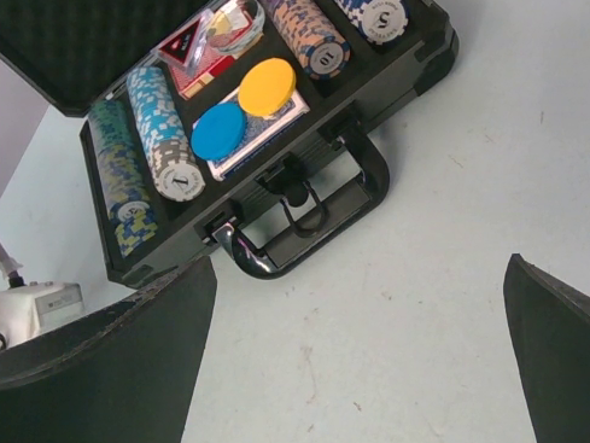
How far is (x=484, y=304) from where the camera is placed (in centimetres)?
31.9

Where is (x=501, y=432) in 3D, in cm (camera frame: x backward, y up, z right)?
(-28.7, -12.2, 11.9)

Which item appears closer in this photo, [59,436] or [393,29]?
[59,436]

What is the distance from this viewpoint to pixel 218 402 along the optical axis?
0.401 meters

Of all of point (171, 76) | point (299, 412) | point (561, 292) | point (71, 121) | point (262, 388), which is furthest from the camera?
point (71, 121)

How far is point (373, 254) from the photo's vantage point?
14.82 inches

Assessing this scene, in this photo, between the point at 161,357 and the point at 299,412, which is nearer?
the point at 161,357

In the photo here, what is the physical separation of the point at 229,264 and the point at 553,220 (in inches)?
10.14

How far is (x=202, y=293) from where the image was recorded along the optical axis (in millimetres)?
144

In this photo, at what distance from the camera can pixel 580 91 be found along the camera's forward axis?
335 millimetres

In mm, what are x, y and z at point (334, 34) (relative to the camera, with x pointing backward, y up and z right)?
(-394, 143, 31)

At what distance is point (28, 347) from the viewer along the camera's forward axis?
0.094 metres

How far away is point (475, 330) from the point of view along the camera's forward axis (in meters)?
0.316

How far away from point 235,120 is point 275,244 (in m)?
0.102

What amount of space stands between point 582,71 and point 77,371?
0.370 m

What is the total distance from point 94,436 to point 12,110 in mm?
787

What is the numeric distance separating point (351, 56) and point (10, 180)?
50.7cm

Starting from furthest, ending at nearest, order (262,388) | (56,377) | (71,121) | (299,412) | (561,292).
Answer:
(71,121) > (262,388) > (299,412) > (561,292) > (56,377)

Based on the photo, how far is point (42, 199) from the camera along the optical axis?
25.25 inches

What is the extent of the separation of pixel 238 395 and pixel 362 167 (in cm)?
19.1

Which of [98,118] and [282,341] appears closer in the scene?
[282,341]

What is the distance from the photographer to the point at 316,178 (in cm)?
42.0

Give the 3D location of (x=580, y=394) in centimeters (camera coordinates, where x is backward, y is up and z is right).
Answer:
(-9.2, -3.3, 5.4)
